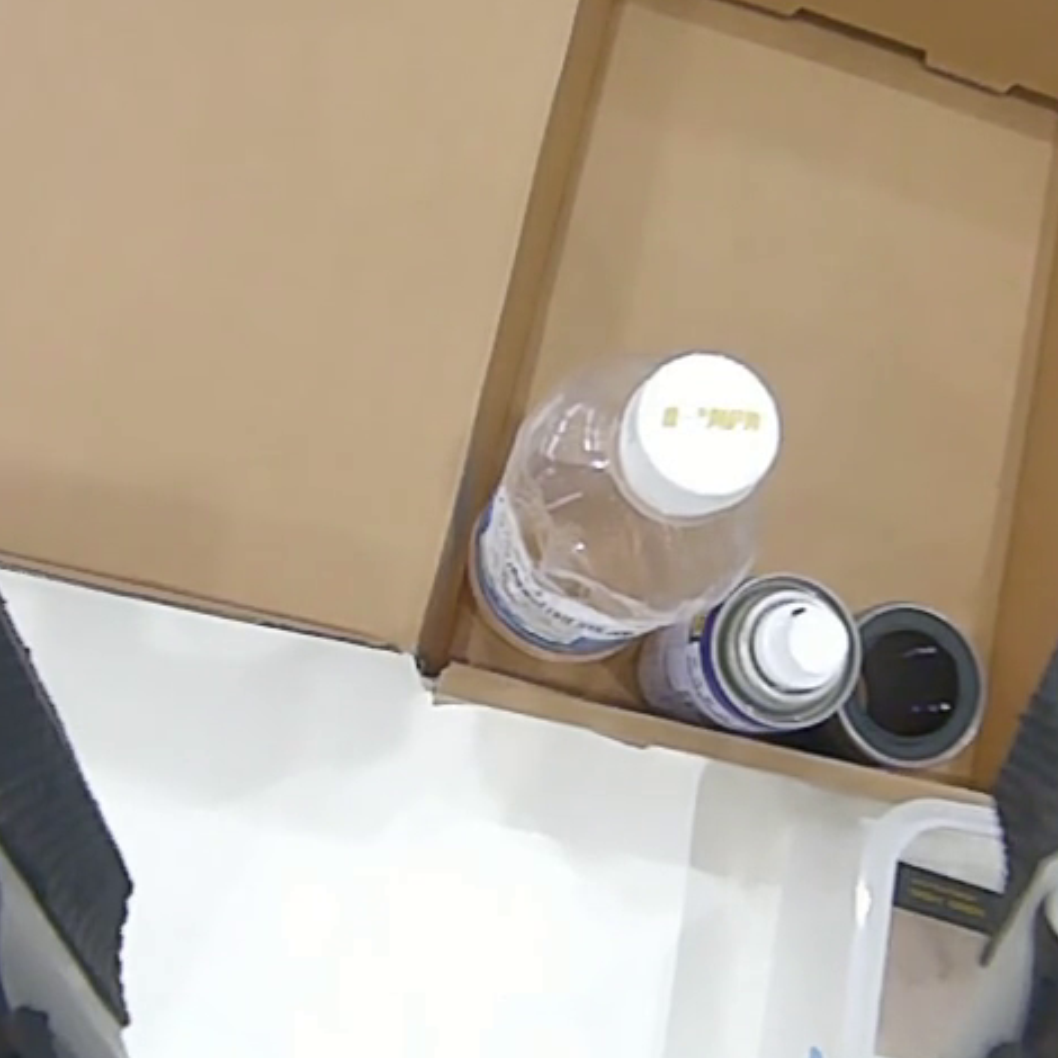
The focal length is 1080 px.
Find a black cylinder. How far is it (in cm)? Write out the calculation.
Position in the image: (912, 701)
Edges: (880, 769), (941, 617)
Apparent span = √((941 − 880)² + (769 − 617)²) = 164 px
Real span ≈ 5.2 cm
Distance = focal length × real span ÷ apparent span = 1080 × 5.2 ÷ 164 = 34.2 cm
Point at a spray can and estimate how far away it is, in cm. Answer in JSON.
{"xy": [766, 656], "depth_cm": 29.8}
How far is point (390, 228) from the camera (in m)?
0.341
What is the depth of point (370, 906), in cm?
36.8
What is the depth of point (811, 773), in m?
0.327
